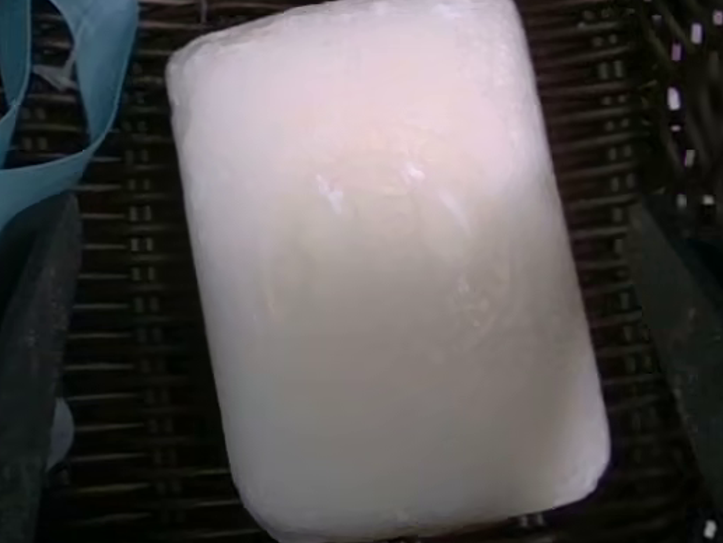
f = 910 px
estimated 3D distance, the white soap bar @ [389, 256] to the surface at [575, 361]: 0.034 metres
the white soap bar @ [389, 256] depth from viewpoint: 0.142 metres
distance from camera to the surface at [631, 168]: 0.175 metres
the surface at [575, 361] z-depth: 0.145 metres
the surface at [375, 403] depth from viewpoint: 0.140 metres
distance camera to the surface at [607, 35]: 0.177 metres
